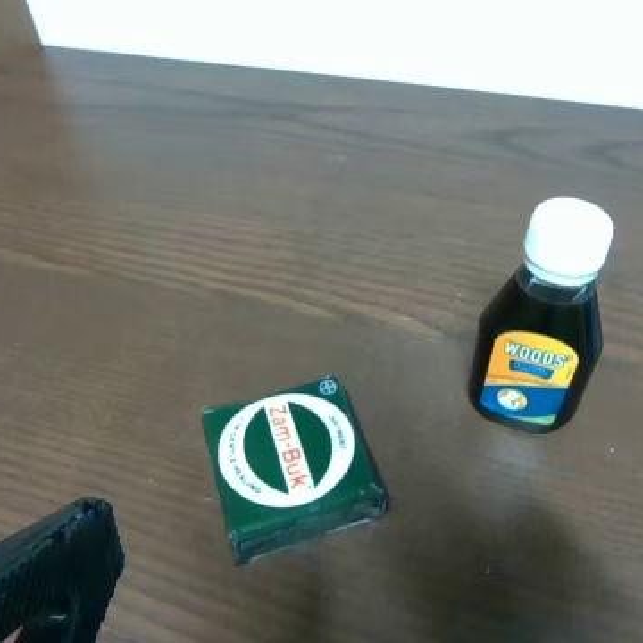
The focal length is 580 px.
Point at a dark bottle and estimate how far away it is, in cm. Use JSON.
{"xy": [540, 324], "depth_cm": 23.6}
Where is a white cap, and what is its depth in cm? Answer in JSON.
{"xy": [572, 224], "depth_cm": 21.5}
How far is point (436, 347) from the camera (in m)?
0.321
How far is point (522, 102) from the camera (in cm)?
55.7
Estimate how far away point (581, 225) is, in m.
0.215
